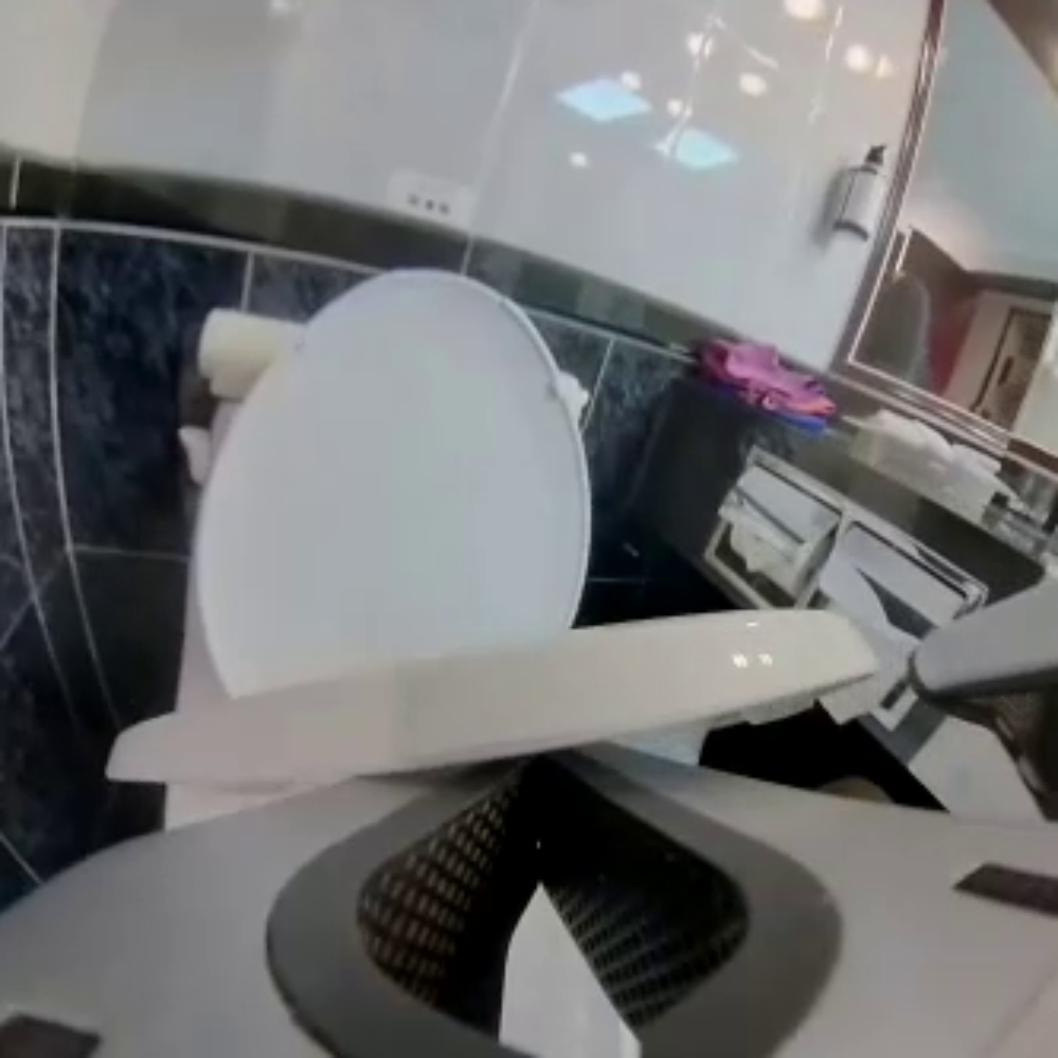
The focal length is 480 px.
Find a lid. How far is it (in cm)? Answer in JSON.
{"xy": [398, 503], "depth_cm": 40.3}
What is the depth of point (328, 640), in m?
0.400
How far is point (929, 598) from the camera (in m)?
0.358
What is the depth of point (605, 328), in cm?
62.9
